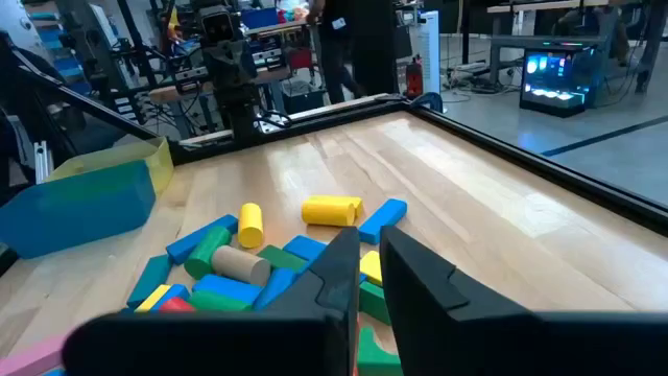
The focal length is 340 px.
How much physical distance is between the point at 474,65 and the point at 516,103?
92.8cm

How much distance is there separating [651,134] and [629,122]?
0.274 metres

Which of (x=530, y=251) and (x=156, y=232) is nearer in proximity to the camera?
(x=530, y=251)

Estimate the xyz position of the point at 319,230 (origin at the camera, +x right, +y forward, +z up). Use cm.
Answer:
(-1.6, 41.6, -5.1)

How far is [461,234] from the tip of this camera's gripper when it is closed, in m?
0.291

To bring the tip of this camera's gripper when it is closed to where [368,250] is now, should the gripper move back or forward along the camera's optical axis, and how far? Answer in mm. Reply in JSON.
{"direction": "forward", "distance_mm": 260}

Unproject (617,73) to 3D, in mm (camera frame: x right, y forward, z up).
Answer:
(2771, 3274, 1119)

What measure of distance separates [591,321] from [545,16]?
4.171 metres

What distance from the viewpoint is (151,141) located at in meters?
0.686

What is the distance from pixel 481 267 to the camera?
0.319 m

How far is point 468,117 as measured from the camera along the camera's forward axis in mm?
3326

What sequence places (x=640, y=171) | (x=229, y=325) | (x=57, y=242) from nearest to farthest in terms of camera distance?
(x=229, y=325) < (x=57, y=242) < (x=640, y=171)

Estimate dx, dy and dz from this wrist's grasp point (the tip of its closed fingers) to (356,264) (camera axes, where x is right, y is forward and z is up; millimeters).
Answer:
(-5, -29, 1)

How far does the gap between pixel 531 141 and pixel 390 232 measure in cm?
297.8

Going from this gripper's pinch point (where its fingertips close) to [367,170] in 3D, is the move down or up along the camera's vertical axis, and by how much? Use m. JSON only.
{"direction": "up", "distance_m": 0.047}

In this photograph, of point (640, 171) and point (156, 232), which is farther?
point (640, 171)

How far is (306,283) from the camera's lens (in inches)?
2.68

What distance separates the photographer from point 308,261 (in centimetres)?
34.5

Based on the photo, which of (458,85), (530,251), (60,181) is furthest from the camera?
(458,85)

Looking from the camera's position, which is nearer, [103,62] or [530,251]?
[530,251]

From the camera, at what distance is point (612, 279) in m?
0.284

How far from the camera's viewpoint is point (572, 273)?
0.970 feet

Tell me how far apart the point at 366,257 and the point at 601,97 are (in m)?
3.969

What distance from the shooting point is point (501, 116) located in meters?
3.209

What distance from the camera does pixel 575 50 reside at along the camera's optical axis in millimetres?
2847

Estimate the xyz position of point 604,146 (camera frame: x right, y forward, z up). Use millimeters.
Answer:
(1918, 2370, 295)

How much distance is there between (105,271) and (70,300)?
4.8cm
